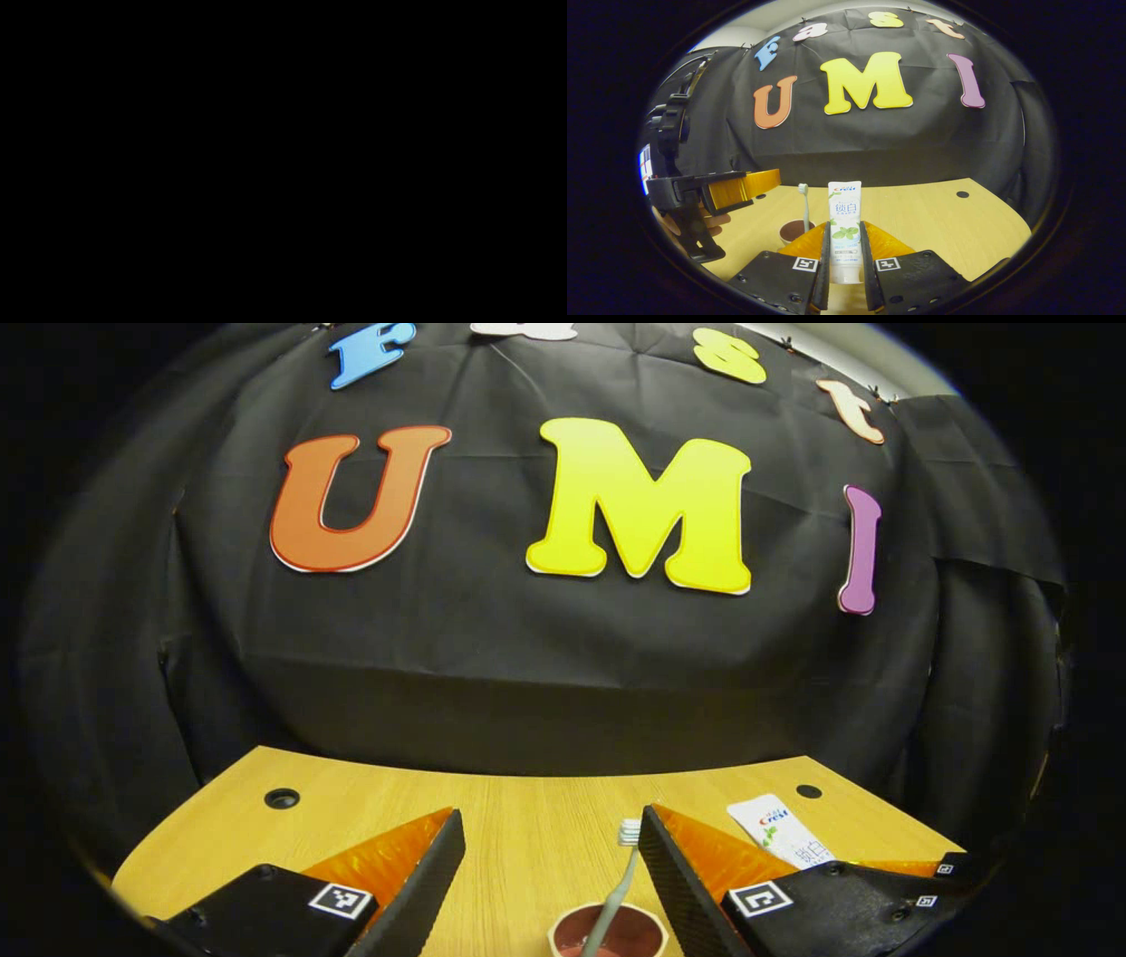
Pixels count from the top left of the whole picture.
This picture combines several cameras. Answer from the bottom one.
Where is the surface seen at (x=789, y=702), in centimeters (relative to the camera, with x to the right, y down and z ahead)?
(40.3, 11.7, 53.2)

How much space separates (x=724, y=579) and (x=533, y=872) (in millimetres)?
491

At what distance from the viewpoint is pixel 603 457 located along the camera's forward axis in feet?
1.464

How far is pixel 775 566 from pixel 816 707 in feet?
1.022

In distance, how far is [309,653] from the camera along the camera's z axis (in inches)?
15.85

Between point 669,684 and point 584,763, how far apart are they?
7.06 inches

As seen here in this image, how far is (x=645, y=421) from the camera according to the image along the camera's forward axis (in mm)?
448

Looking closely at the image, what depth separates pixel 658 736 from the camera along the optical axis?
49.9 centimetres

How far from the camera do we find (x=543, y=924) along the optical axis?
0.212 metres

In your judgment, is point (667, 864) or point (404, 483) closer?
point (667, 864)

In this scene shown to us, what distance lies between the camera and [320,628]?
404mm

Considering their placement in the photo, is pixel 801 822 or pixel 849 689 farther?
pixel 849 689

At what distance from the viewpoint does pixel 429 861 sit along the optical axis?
0.290ft

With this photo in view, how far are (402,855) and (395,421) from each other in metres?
0.591

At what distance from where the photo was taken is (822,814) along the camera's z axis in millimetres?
372

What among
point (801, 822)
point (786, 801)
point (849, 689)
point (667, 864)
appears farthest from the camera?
point (849, 689)

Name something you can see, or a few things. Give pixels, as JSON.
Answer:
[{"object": "cup", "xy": [609, 951]}, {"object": "toothbrush", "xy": [614, 907]}]

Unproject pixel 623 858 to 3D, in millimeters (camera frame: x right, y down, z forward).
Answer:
(67, 265, 314)
